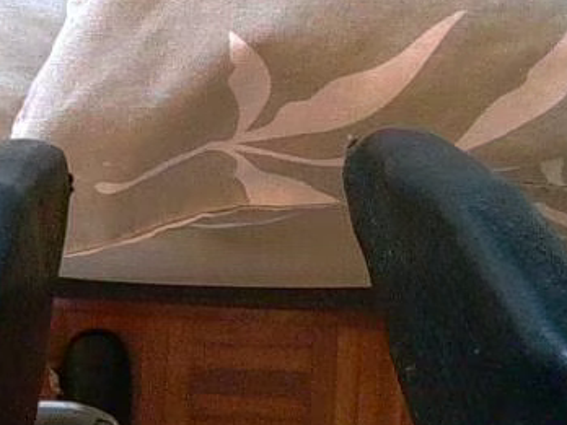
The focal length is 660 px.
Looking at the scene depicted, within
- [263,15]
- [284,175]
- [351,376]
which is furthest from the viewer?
[351,376]

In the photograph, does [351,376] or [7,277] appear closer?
[7,277]

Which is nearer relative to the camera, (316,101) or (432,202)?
(432,202)

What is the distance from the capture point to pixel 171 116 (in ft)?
0.568

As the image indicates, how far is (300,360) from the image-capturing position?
2.556 feet

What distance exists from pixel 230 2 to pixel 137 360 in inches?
25.71

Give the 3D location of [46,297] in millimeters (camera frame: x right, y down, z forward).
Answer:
(-30, 11, 81)

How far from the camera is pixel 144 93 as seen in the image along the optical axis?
16.9 centimetres

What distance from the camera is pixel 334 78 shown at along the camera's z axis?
0.558 feet

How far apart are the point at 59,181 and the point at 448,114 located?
4.70 inches

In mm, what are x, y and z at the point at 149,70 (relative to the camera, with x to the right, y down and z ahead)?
(-35, -37, 167)

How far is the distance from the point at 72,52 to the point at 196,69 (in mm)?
36

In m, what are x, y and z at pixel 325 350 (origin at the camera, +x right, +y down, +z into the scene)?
(0.047, 0.162, 0.782)

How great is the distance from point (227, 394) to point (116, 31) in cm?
65.9

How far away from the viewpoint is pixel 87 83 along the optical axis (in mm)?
171

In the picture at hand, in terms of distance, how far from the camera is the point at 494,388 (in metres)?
0.065

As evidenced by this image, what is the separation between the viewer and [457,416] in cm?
7.2

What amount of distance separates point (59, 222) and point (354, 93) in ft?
0.335

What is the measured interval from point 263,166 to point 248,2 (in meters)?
0.053

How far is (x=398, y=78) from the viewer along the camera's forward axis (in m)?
0.172

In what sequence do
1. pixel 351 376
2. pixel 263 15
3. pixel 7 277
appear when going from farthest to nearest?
pixel 351 376
pixel 263 15
pixel 7 277

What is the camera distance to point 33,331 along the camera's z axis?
0.073m

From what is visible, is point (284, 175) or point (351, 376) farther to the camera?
point (351, 376)
